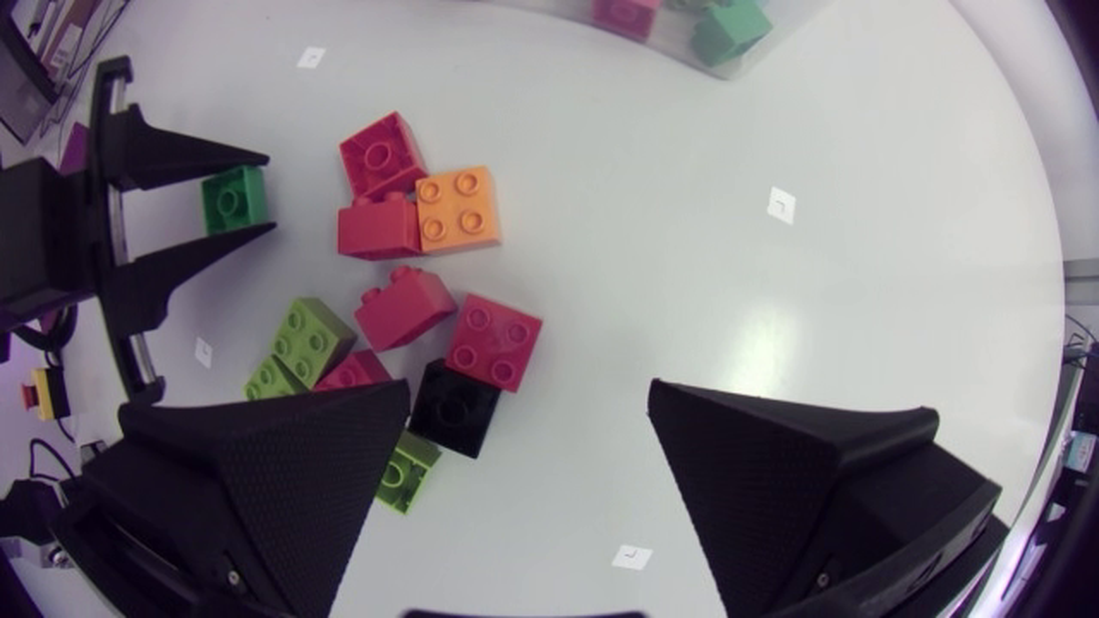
Could you work out the distance between the black block seen at (x=455, y=400) and the orange brick seen at (x=455, y=196)?
1. 48 millimeters 2. 82 millimeters
2

Could you estimate how far the black block seen at (x=455, y=400) is from the camera?
1. 149 millimeters 2. 246 millimeters
1

The orange brick less wide than 70 millimeters?
1. No 2. Yes
2

Camera distance of the orange brick?
1. 75 millimeters 2. 153 millimeters 3. 37 millimeters
2

